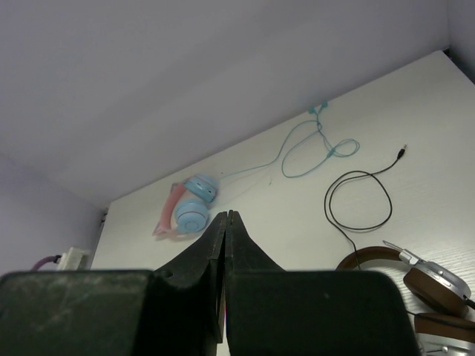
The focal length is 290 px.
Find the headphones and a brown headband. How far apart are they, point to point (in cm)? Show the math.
Headphones: at (191, 213), depth ≈ 69.9 cm
Brown headband: at (375, 252), depth ≈ 45.5 cm
Difference in the image plane ≈ 32.7 cm
Depth difference = 69.9 - 45.5 = 24.4 cm
Straight-line distance = √(difference in the image plane² + depth difference²) = √(32.7² + 24.4²) = 40.8 cm
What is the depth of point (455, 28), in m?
0.595
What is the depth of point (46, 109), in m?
0.774
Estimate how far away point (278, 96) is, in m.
0.751
